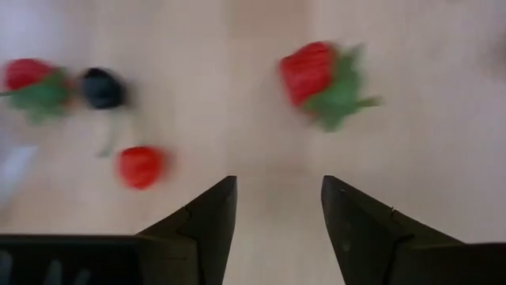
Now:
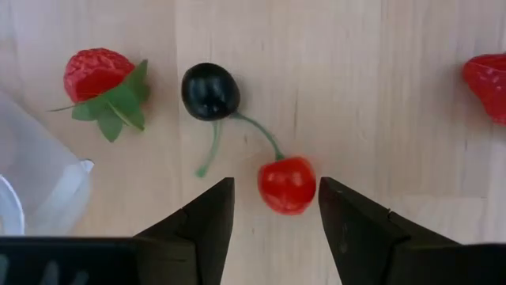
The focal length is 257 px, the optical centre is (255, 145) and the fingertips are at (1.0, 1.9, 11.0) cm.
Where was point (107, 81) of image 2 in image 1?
[28, 80]
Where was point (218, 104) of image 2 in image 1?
[108, 98]
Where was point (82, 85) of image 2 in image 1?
[11, 83]
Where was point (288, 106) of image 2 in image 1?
[165, 101]
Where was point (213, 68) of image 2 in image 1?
[101, 70]
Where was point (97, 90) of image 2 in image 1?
[19, 86]
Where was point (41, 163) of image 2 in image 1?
out of view
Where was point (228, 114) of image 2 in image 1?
[116, 105]
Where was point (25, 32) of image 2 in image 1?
out of view
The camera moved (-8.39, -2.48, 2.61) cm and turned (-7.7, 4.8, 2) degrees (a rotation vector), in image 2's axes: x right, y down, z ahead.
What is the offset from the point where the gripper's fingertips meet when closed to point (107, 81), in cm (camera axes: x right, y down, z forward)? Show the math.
Same point in image 1: (28, 80)
Lens distortion: small
With the camera's turn undone = (28, 80) rotated by (7.7, -4.8, -2) degrees = (-29, 44)
Shift in x = -29 − 107 = -136 px
Pixels from centre = -29 − 255 = -284 px
Depth = (focal length × move right − pixels from centre × move ahead) / shift = (257 × (-8.39) − (-284) × 2.61) / (-136) = (-2156.23 − (-741.24)) / (-136) = -1414.99 / (-136) = 10.4 cm
Right of the camera = (x − centre x) × depth / focal length = (107 − 255) × 10.4 / 257 = -6.0 cm
Down from the camera = (y − centre y) × depth / focal length = (81 − 145) × 10.4 / 257 = -2.6 cm
Offset = (right, down, depth) − fingertips = (-6.0, -2.6, 10.4) − (1.0, 1.9, 11.0) = (-7.0, -4.5, -0.6) cm
Would the fingertips close on that exact spot? no
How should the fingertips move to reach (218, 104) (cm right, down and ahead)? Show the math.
Same point in image 1: (108, 98)
Lens distortion: small
With the camera's turn undone = (108, 98) rotated by (7.7, -4.8, -2) degrees = (70, 64)
Shift in x = 70 − 218 = -148 px
Pixels from centre = 70 − 255 = -185 px
Depth = (focal length × move right − pixels from centre × move ahead) / shift = (257 × (-8.39) − (-185) × 2.61) / (-148) = (-2156.23 − (-482.85)) / (-148) = -1673.38 / (-148) = 11.3 cm
Right of the camera = (x − centre x) × depth / focal length = (218 − 255) × 11.3 / 257 = -1.6 cm
Down from the camera = (y − centre y) × depth / focal length = (104 − 145) × 11.3 / 257 = -1.8 cm
Offset = (right, down, depth) − fingertips = (-1.6, -1.8, 11.3) − (1.0, 1.9, 11.0) = (-2.6, -3.7, 0.3) cm
Would the fingertips close on that exact spot? no
